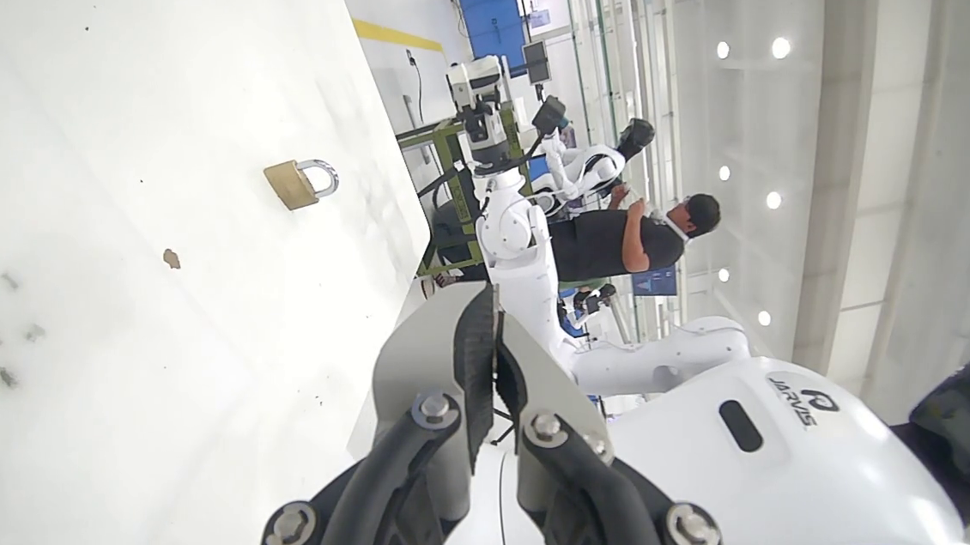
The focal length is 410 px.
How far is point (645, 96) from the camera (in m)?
5.209
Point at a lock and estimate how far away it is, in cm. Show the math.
Position in the image: (288, 181)
Opposite edges: (297, 162), (311, 204)
Size in the image = sqrt((311 - 297)**2 + (204 - 162)**2) = 44 px
Real size ~ 4.1 cm
Distance from the camera = focal length * real size / size in the image = 410 * 4.1 / 44 = 38.2 cm
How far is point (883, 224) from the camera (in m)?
3.265
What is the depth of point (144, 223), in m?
0.254
